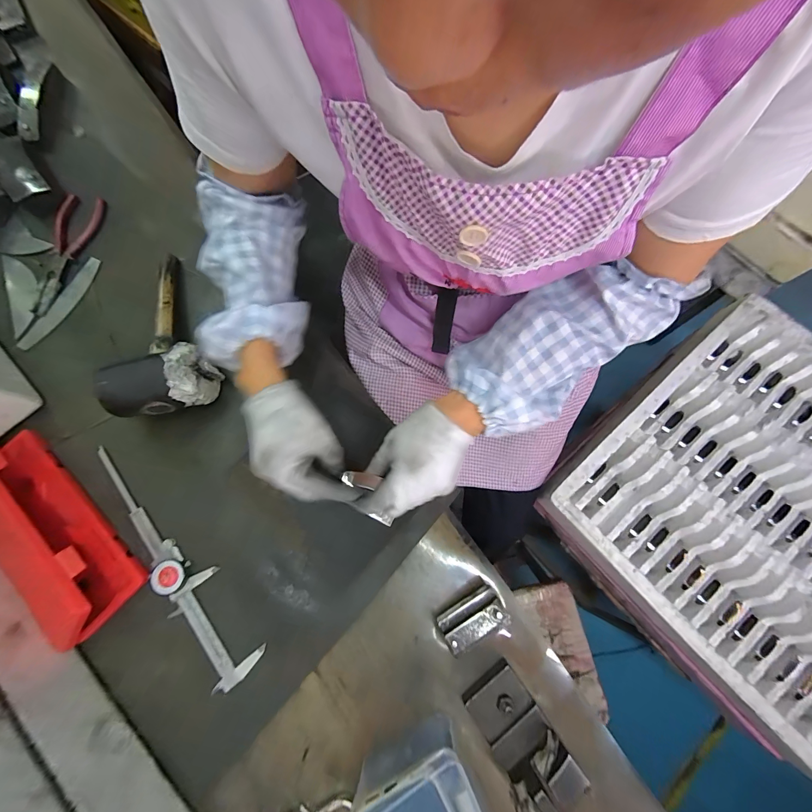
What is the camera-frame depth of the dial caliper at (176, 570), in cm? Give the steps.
Edges: (101, 447), (239, 684)
Real size across the line of sight ≈ 32.3 cm
Size in the image = √((239 − 101)² + (684 − 447)²) = 274 px
Focal length ≈ 350 px
Distance = focal length × real size ÷ size in the image = 350 × 32.3 ÷ 274 = 41.3 cm
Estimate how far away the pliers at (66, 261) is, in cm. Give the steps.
Edges: (102, 199), (33, 310)
Real size across the line of sight ≈ 19.1 cm
Size in the image = √((102 − 33)² + (310 − 199)²) = 131 px
Distance = focal length × real size ÷ size in the image = 350 × 19.1 ÷ 131 = 51.0 cm
